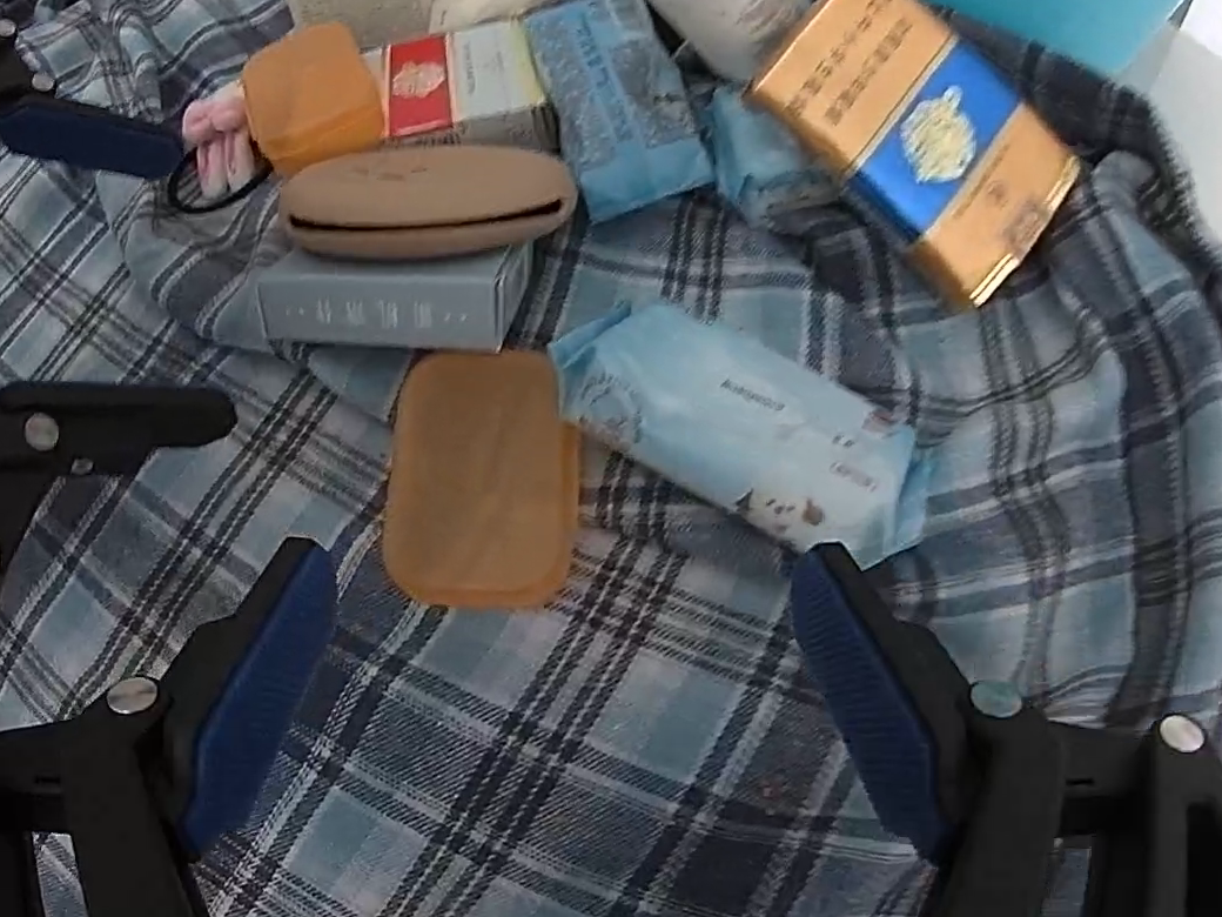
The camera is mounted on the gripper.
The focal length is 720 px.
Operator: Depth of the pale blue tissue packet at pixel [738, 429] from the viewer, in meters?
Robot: 0.145 meters
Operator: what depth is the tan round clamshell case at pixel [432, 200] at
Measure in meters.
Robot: 0.160 meters
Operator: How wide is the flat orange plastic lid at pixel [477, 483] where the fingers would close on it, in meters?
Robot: 0.043 meters
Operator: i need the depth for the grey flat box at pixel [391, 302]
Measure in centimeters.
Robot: 16.7 centimeters
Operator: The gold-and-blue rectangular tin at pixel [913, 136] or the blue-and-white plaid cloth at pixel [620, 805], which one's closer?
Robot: The blue-and-white plaid cloth
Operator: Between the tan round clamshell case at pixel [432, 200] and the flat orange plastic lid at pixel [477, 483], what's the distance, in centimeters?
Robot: 6.4 centimeters
